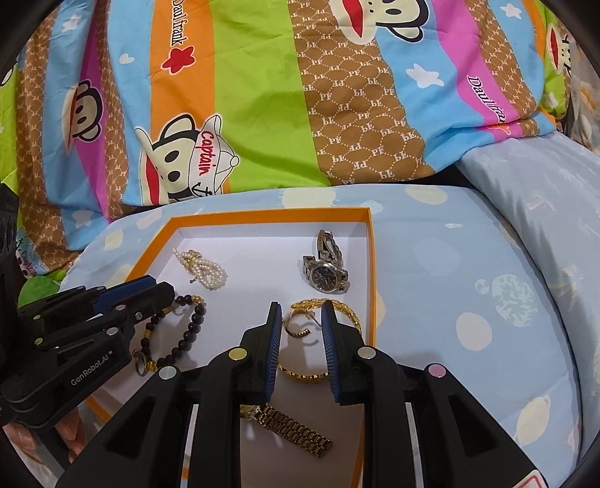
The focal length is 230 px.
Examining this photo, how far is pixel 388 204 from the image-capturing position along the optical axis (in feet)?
0.746

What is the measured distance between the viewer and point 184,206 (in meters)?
0.295

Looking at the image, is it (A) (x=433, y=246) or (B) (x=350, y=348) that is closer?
(B) (x=350, y=348)

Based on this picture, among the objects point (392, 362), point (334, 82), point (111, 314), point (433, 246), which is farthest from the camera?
point (334, 82)

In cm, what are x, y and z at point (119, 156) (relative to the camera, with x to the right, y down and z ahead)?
(-42.0, -22.1, 37.9)

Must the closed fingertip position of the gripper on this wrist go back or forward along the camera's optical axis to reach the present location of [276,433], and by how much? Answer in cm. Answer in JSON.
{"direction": "back", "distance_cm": 3.1}

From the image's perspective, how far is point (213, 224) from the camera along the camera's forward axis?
223 millimetres

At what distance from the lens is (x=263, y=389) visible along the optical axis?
0.211 ft

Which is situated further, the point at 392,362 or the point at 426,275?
the point at 426,275

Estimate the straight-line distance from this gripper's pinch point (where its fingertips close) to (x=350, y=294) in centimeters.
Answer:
4.5

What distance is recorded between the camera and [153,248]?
202 millimetres

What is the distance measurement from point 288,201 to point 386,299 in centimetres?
15.5

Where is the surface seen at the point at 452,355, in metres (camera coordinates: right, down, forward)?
(0.094, 0.064, 0.112)

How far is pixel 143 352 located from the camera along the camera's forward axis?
0.141 m

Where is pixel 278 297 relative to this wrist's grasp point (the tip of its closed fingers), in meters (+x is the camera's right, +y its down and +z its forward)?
(-0.018, -0.003, 0.041)

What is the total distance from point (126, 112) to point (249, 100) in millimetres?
265

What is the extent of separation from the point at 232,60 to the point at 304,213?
1.083ft

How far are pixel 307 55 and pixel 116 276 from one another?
1.389 feet

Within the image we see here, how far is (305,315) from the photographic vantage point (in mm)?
155

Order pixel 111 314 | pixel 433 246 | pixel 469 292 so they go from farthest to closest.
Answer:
1. pixel 433 246
2. pixel 469 292
3. pixel 111 314

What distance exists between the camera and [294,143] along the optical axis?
311 millimetres

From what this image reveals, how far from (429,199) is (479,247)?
0.082 meters

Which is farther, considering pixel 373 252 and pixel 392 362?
pixel 373 252

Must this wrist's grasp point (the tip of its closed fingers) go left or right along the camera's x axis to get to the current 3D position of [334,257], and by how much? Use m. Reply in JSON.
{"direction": "right", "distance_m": 0.023}

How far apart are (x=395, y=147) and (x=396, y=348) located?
0.237 m

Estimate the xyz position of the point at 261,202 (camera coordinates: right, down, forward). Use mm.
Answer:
(-46, -59, 264)

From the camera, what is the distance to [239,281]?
0.612 feet
